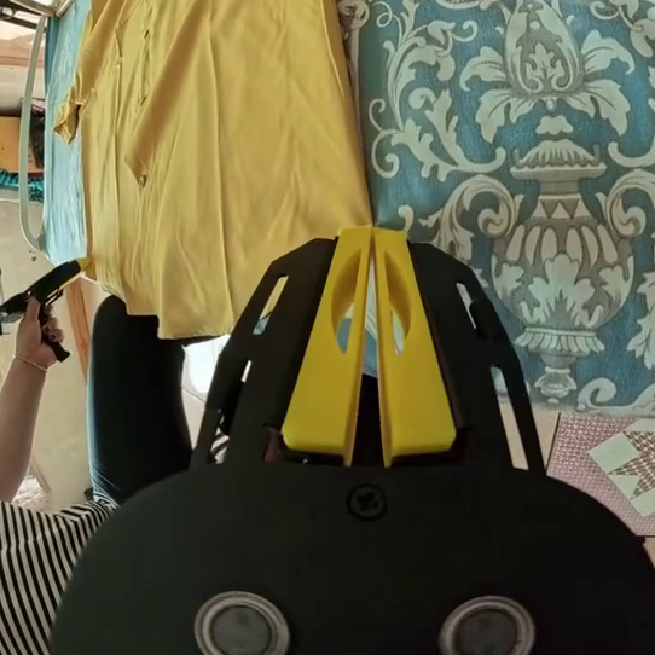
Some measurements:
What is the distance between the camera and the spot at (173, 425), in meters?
0.51
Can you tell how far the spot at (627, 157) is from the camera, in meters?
0.10
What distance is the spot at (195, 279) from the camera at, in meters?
0.31
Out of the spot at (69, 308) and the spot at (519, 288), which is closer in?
spot at (519, 288)
